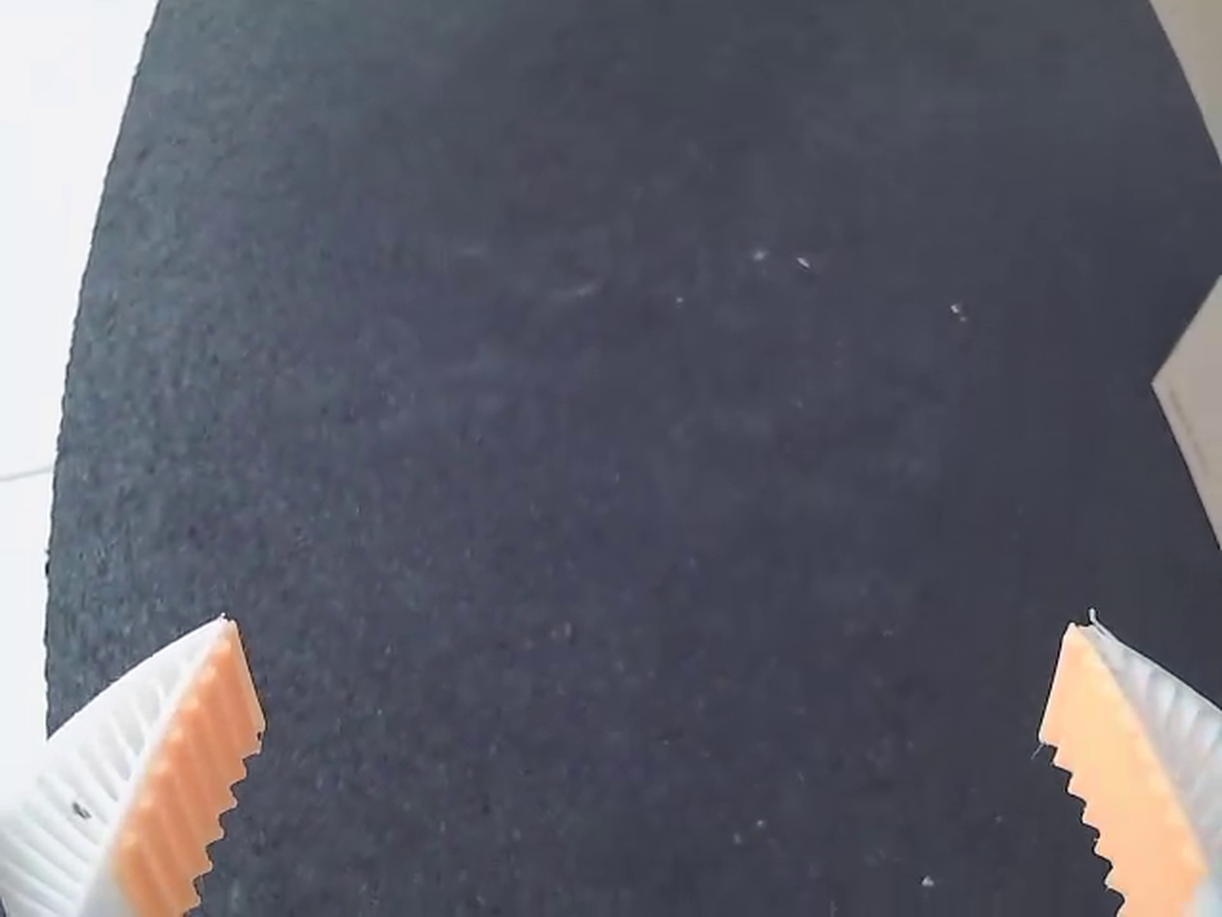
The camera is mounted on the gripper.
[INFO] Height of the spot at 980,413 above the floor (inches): 0.0
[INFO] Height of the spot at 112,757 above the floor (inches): 8.6
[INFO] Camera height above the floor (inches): 12.6
